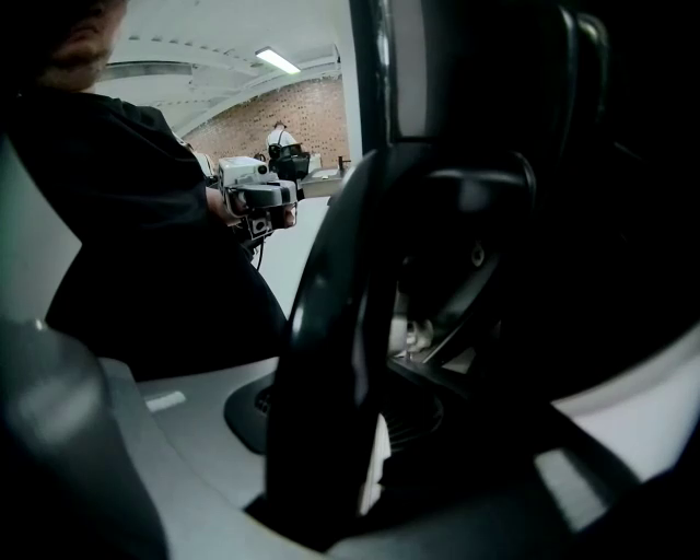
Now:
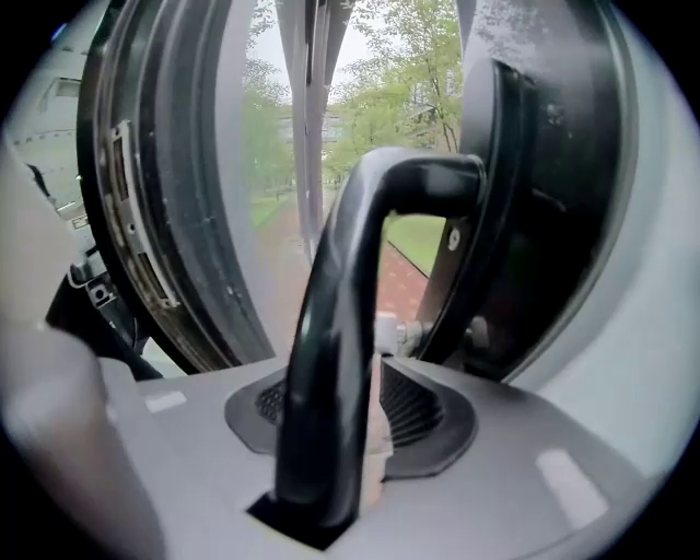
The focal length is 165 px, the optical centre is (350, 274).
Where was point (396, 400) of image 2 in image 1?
on the gripper
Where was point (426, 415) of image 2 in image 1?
on the gripper
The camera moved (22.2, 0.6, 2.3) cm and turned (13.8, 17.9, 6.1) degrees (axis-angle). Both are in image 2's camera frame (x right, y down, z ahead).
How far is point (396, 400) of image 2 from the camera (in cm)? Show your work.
Same point in image 1: it moves with the camera, so can't triangulate
Depth by eye ≈ 9.0 cm
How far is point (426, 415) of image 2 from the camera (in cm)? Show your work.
Same point in image 1: it moves with the camera, so can't triangulate
Depth by eye ≈ 6.4 cm
